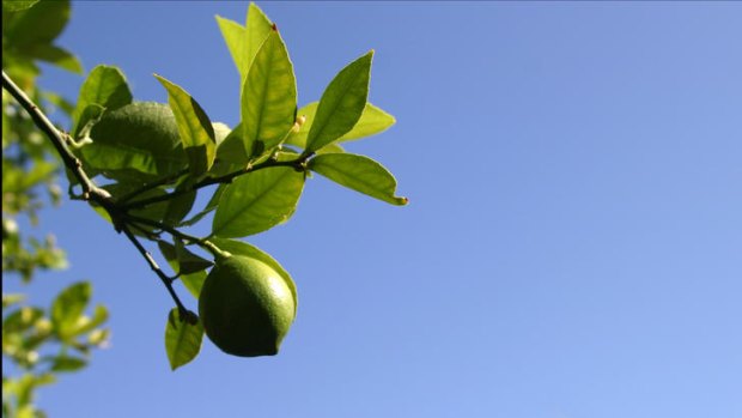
Length of the green leaf at (268,97) (longest side) in mm? Leave out the unit. 69
The green leaf at (268,97) width in mm? Leave out the unit. 31
Is the green lemon at (245,307)'s width under 30 millimetres? (Y/N) N.
I want to know how far the green leaf at (268,97) is from the camera. (in mm) Leave out the unit. 648
Tell me how far it is between the green leaf at (268,97) and the green lemon at (245,307). (in mm) Leave out the unit. 118
